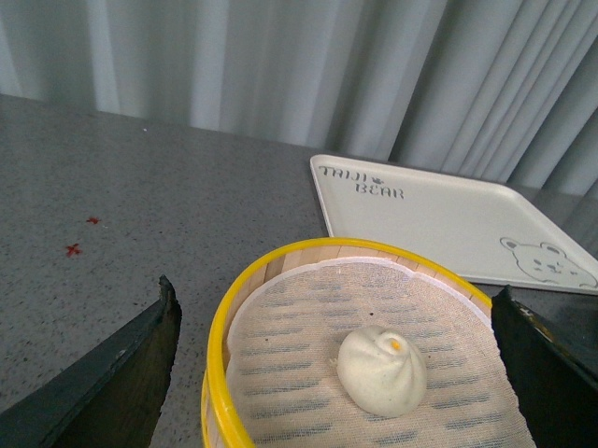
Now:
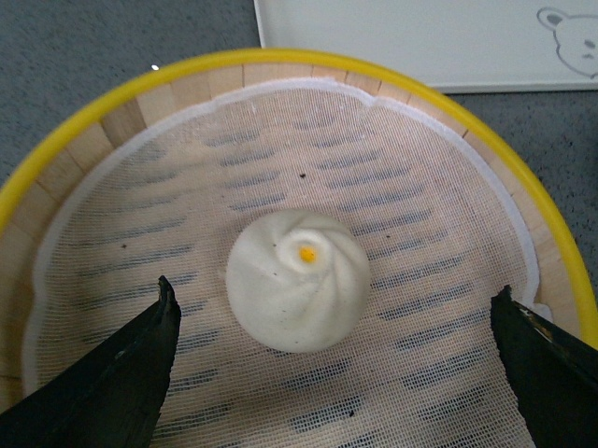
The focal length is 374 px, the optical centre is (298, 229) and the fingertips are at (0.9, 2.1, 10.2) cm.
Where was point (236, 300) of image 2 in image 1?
[347, 375]
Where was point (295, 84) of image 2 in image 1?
[367, 260]
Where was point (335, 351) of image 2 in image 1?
[407, 423]
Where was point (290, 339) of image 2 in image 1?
[386, 396]
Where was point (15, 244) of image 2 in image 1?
[224, 326]
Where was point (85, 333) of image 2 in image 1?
[247, 388]
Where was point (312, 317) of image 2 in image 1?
[400, 382]
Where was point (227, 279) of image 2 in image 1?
[339, 364]
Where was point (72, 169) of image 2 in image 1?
[246, 289]
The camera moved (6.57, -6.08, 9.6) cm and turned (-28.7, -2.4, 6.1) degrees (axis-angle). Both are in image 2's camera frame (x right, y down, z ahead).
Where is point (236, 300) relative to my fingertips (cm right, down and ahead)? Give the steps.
Same point in image 1: (347, 375)
Lens distortion: small
Corrected for the turn = (347, 375) rotated by (28.7, 2.4, -6.1) degrees = (365, 175)
Parallax in x = 365 − 236 = 129 px
Pixels from centre = 365 − 298 = 67 px
Depth = (focal length × move right − pixels from centre × move ahead) ÷ parallax = (374 × 6.57 − 67 × 9.6) ÷ 129 = (2457.18 − 643.2) ÷ 129 = 1813.98 ÷ 129 = 14.1 cm
Right of the camera = (x − centre x) × depth ÷ focal length = (236 − 298) × 14.1 ÷ 374 = -2.3 cm
Down from the camera = (y − centre y) × depth ÷ focal length = (300 − 229) × 14.1 ÷ 374 = 2.7 cm
From the fingertips = (right, down, depth) − fingertips = (-2.3, 2.7, 14.1) − (0.9, 2.1, 10.2) = (-3.2, 0.6, 3.9) cm
Is that point where the fingertips would close? no
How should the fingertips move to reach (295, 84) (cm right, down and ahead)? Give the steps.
Same point in image 1: (367, 260)
Lens distortion: small
Corrected for the turn = (367, 260) rotated by (28.7, 2.4, -6.1) degrees = (383, 53)
Parallax in x = 383 − 295 = 88 px
Pixels from centre = 383 − 298 = 85 px
Depth = (focal length × move right − pixels from centre × move ahead) ÷ parallax = (374 × 6.57 − 85 × 9.6) ÷ 88 = (2457.18 − 816) ÷ 88 = 1641.18 ÷ 88 = 18.6 cm
Right of the camera = (x − centre x) × depth ÷ focal length = (295 − 298) × 18.6 ÷ 374 = -0.1 cm
Down from the camera = (y − centre y) × depth ÷ focal length = (84 − 229) × 18.6 ÷ 374 = -7.2 cm
From the fingertips = (right, down, depth) − fingertips = (-0.1, -7.2, 18.6) − (0.9, 2.1, 10.2) = (-1.0, -9.3, 8.4) cm
Is that point where the fingertips would close? no
